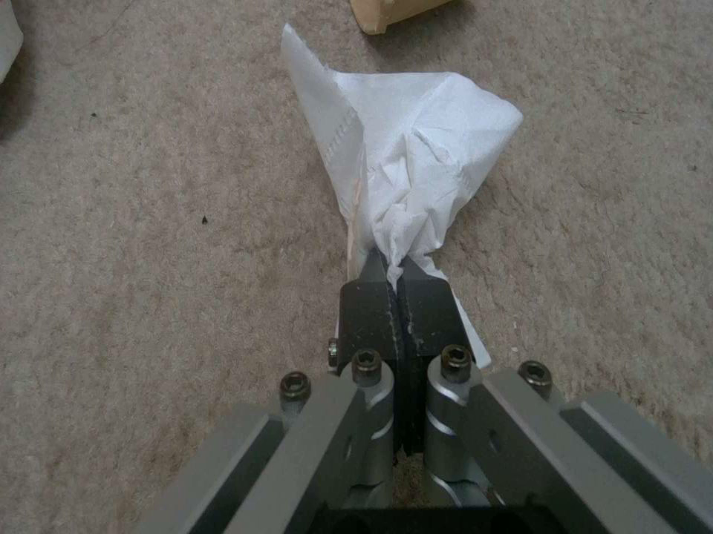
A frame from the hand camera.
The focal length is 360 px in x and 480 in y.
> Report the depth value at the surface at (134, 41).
The surface at (134, 41) sits about 20.1 cm away.
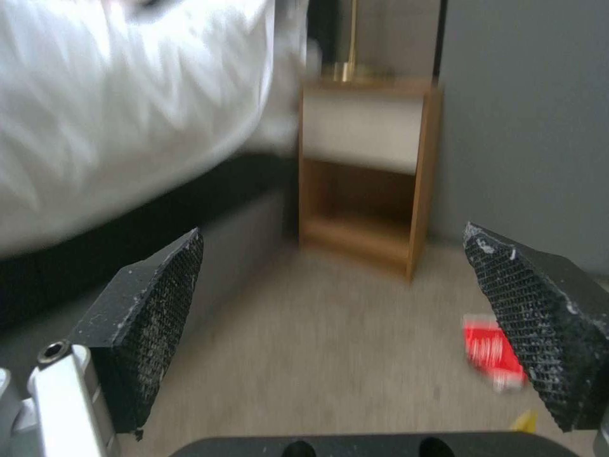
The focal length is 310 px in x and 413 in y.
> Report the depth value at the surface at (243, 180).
The surface at (243, 180) sits about 81.1 cm away.
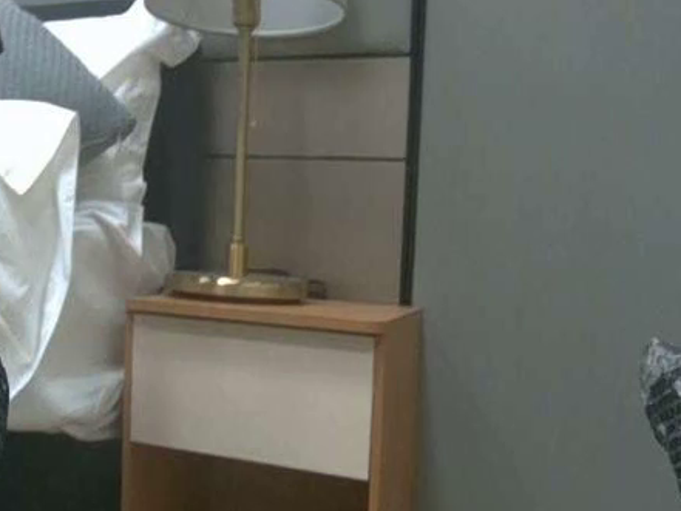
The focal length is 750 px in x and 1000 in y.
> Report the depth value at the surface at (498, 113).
The surface at (498, 113) sits about 118.5 cm away.
